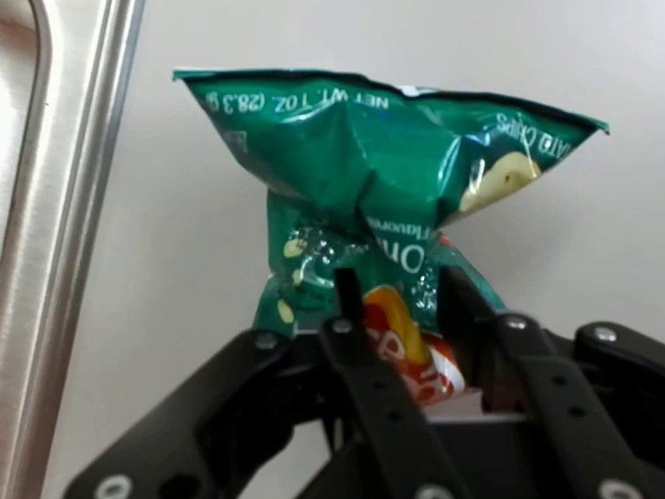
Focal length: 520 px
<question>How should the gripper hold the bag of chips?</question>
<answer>Gently, to avoid crushing the chips.</answer>
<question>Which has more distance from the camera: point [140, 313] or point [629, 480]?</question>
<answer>Between point [629, 480] and point [140, 313], the one lying at greater depth is point [140, 313].</answer>
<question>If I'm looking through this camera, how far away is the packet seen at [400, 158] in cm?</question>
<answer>Looking through the camera, the packet seen at [400, 158] is about 15.3 cm away.</answer>
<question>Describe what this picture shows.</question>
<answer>A robot gripper is at a small green bag of potato chips above a plain pale surface, with a shiny metal edge on the left.</answer>
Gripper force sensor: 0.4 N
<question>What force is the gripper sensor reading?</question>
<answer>0.4 N</answer>
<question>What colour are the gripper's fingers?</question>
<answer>The gripper's fingers are black.</answer>
